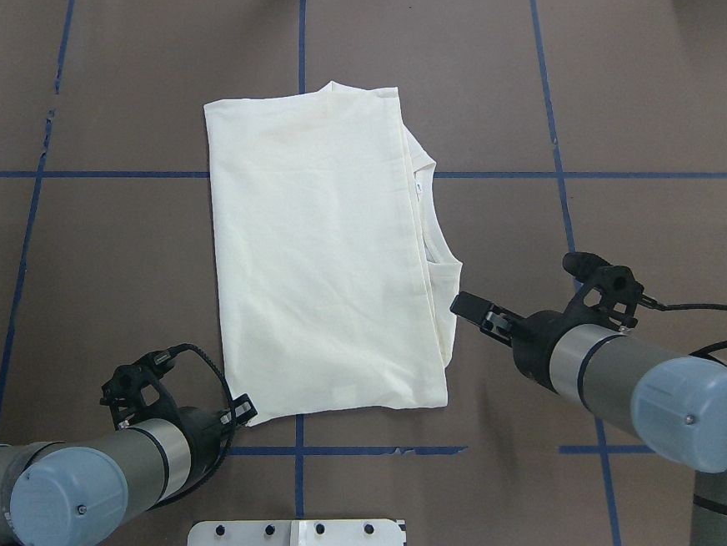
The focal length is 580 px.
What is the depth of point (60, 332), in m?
0.807
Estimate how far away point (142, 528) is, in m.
0.722
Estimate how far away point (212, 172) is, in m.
0.885
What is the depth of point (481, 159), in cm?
90.8
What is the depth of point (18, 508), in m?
0.446
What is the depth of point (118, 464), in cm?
47.2
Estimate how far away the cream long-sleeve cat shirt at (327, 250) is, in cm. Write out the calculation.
Endpoints: (216, 260), (438, 240)
True size: about 32.3 cm
Size in pixels = sqrt((438 - 216)^2 + (260 - 240)^2) = 223 px
Depth = focal length * true size / size in pixels = 580 * 32.3 / 223 = 84.0 cm
